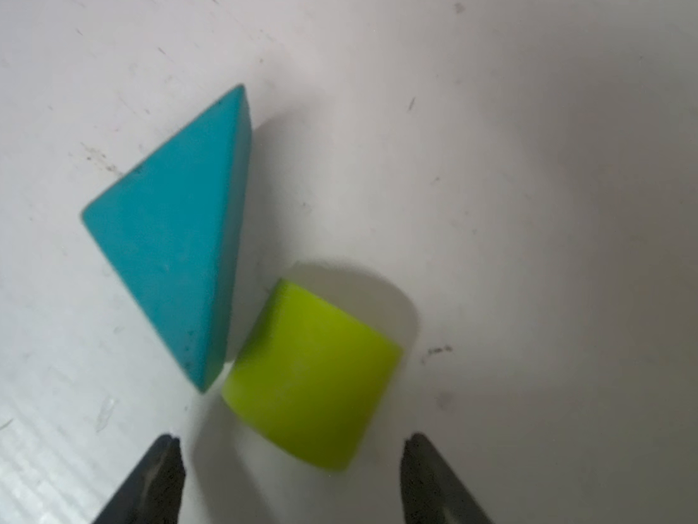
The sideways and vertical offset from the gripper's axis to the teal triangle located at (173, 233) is 2.3 cm to the left and 4.8 cm up.
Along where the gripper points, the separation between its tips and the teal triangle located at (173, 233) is 1.0 cm.
